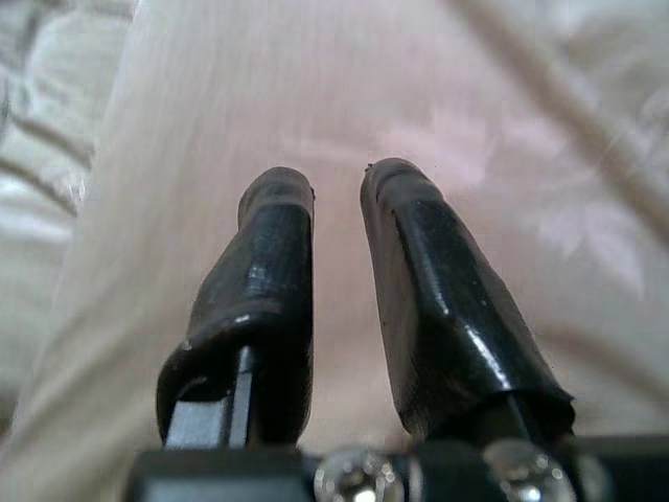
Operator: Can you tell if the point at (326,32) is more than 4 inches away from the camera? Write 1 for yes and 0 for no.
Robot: 1
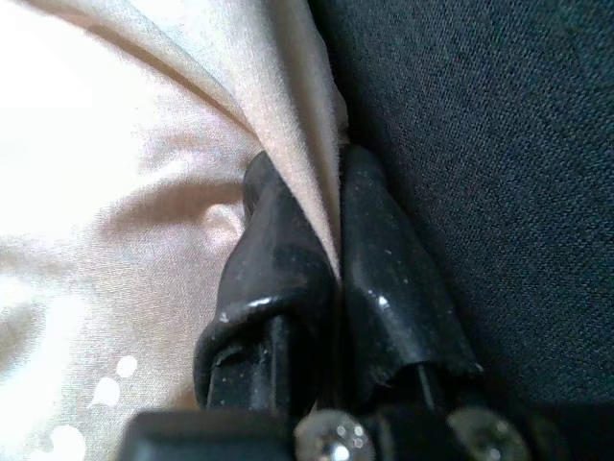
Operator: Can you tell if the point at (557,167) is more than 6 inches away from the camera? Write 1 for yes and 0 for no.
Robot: 0
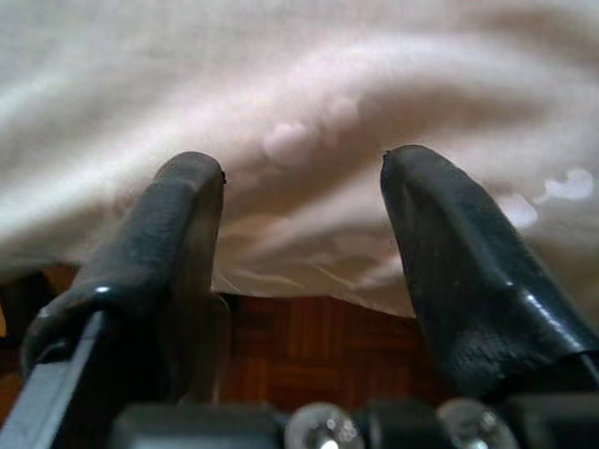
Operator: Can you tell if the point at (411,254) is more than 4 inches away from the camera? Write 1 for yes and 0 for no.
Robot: 0
